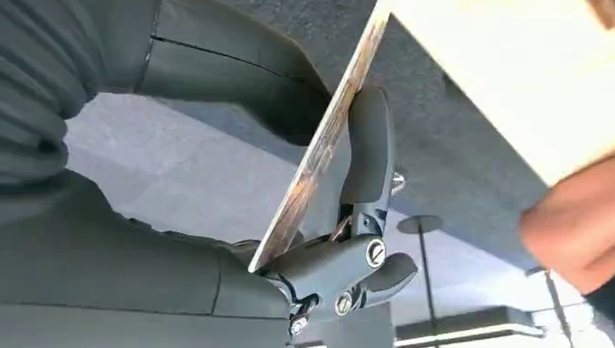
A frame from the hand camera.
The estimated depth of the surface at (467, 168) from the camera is 1.9 m.
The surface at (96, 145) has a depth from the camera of 1.7 m.
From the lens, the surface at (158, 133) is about 1.6 m away.
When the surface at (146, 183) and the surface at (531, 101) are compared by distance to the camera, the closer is the surface at (531, 101).
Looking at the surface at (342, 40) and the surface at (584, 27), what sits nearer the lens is the surface at (584, 27).
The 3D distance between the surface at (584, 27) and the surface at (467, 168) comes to 1.7 m.
